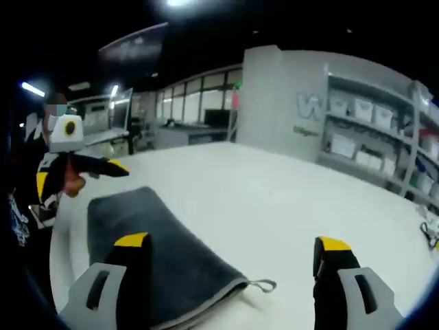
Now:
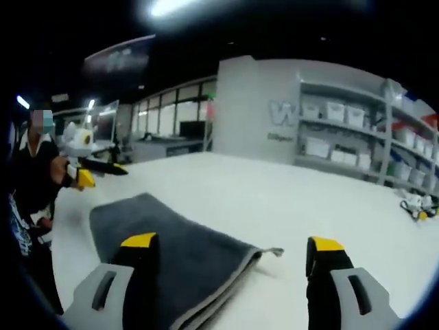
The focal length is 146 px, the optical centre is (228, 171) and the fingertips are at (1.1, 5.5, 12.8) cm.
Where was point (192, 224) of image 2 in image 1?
[185, 230]
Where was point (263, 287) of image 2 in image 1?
[246, 316]
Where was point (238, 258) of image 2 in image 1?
[222, 281]
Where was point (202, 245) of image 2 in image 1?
[192, 256]
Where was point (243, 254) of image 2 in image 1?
[228, 280]
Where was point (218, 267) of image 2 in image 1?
[205, 282]
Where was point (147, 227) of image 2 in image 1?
[141, 224]
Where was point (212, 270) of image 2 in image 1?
[200, 284]
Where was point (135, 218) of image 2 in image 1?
[131, 213]
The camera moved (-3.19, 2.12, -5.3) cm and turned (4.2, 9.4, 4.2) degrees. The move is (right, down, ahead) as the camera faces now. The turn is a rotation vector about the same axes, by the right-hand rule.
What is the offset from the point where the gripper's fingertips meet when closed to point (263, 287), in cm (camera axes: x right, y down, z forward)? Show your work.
Match in image 1: (246, 316)
Lens distortion: too large to triangulate
Depth ≈ 15.0 cm
Right of the camera ≈ 4.7 cm
Down from the camera ≈ 15.9 cm
Offset = (right, down, depth) - fingertips = (4.7, 15.9, 15.0) - (1.1, 5.5, 12.8) = (3.6, 10.4, 2.2) cm
If I closed now, would that point be between the fingertips? no
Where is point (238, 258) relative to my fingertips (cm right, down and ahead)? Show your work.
Match in image 1: (222, 281)
Lens distortion: too large to triangulate
Depth ≈ 17.3 cm
Right of the camera ≈ 1.3 cm
Down from the camera ≈ 11.8 cm
Offset = (right, down, depth) - fingertips = (1.3, 11.8, 17.3) - (1.1, 5.5, 12.8) = (0.2, 6.3, 4.5) cm
If I closed now, would that point be between the fingertips? no
